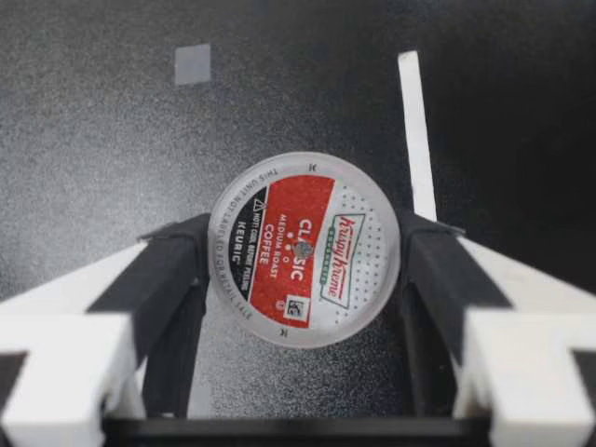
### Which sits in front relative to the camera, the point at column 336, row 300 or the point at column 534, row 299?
the point at column 534, row 299

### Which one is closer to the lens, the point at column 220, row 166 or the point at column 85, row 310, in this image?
the point at column 85, row 310

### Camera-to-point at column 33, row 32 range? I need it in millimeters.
317 mm

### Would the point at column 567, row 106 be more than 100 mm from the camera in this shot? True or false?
true

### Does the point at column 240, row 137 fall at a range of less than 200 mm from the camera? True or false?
false

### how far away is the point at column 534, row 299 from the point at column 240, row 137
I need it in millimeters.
219 mm

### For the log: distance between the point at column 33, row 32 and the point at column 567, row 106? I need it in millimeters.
270 mm

